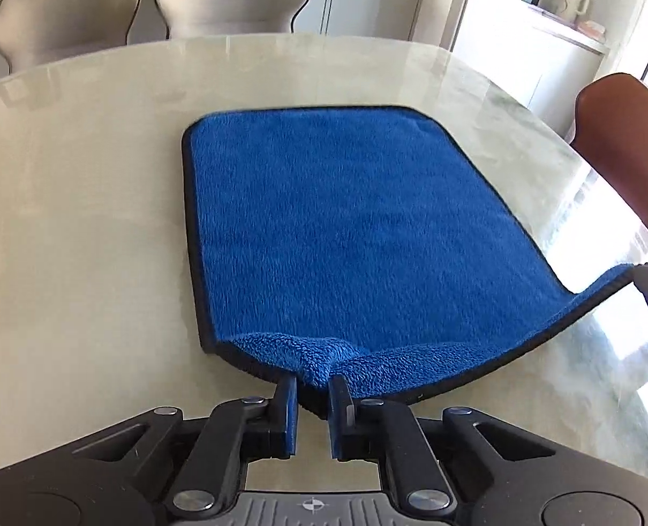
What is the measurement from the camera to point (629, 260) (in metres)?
0.36

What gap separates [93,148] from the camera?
0.34 metres

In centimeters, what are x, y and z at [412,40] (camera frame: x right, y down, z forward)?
(37.1, -92.6, 145.5)

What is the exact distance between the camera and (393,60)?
0.61m

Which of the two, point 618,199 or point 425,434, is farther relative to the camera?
point 618,199

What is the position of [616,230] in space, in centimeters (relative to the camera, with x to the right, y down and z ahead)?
(35.5, -4.6, 39.2)

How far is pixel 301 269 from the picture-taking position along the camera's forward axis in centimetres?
25.9

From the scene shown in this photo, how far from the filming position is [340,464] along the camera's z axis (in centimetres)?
18.9

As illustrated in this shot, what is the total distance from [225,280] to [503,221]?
24.3 centimetres

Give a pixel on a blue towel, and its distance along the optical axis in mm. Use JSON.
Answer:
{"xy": [342, 228], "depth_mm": 290}

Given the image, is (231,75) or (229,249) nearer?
(229,249)

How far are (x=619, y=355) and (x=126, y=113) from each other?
1.785 feet

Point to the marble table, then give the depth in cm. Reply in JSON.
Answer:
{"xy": [42, 228], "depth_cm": 26.2}

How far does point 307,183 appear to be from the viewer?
320mm

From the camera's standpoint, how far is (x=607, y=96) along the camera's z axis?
0.73 meters

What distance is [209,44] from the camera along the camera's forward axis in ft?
1.81

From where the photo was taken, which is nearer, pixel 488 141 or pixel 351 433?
pixel 351 433

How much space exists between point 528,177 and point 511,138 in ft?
0.31

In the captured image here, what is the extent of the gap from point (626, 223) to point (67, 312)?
23.46 inches
